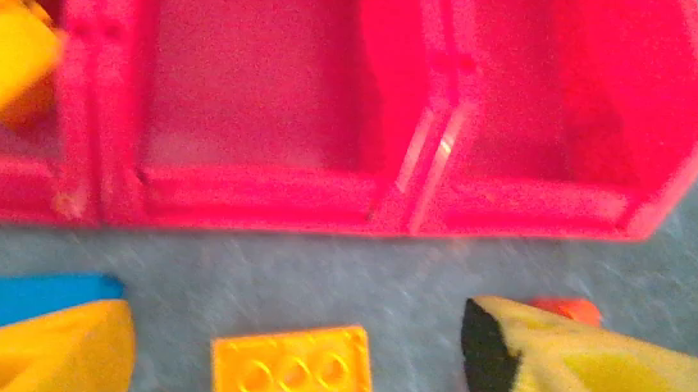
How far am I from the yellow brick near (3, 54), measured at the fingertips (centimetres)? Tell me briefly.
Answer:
Close to 16.2 cm.
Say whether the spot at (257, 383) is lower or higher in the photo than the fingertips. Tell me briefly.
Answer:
The spot at (257, 383) is lower in the photo.
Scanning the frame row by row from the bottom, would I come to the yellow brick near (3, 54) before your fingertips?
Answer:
No.
